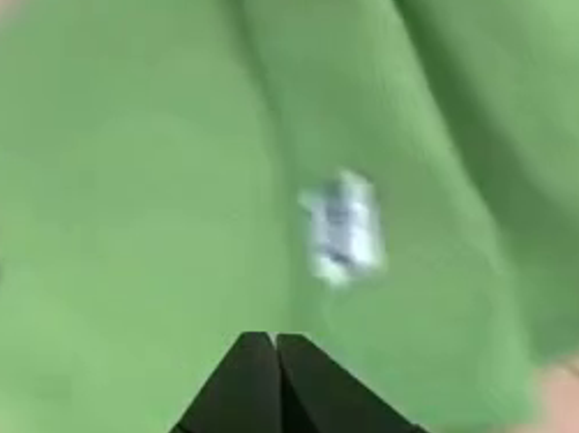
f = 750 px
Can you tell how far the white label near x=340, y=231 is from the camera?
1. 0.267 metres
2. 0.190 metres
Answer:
2
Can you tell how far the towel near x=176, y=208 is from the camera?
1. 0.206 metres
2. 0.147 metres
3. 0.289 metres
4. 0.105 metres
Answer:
1
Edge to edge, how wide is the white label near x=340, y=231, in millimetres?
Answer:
19 millimetres
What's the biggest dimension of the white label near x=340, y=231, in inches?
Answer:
1.1 inches
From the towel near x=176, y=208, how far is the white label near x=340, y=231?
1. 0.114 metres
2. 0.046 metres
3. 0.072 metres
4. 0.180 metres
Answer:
2
